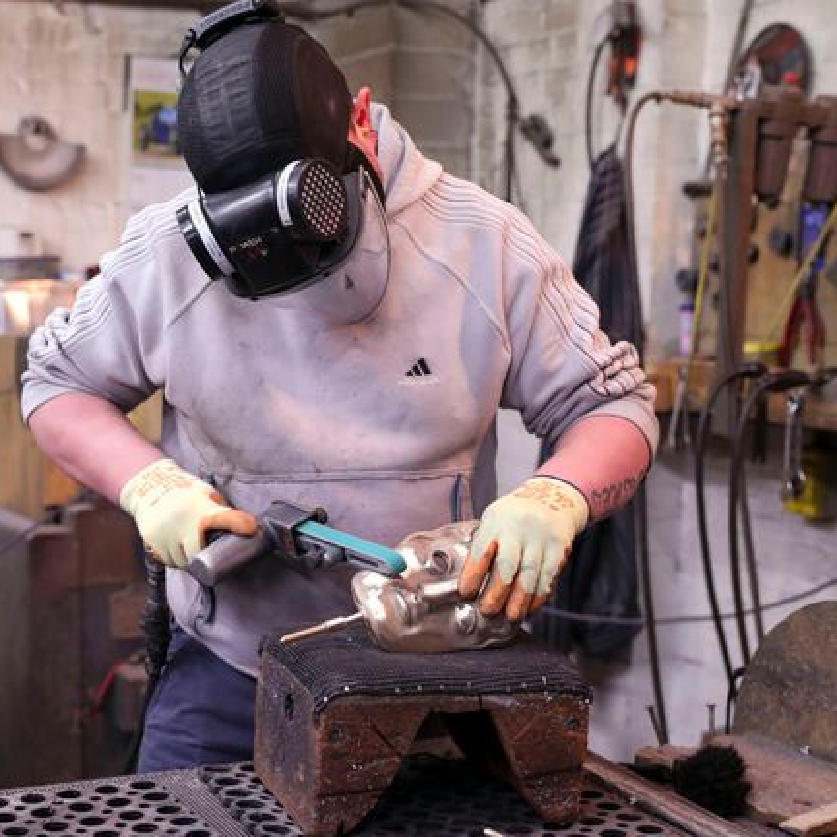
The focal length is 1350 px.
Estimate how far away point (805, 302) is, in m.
3.26
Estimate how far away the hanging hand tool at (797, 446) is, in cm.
291.6
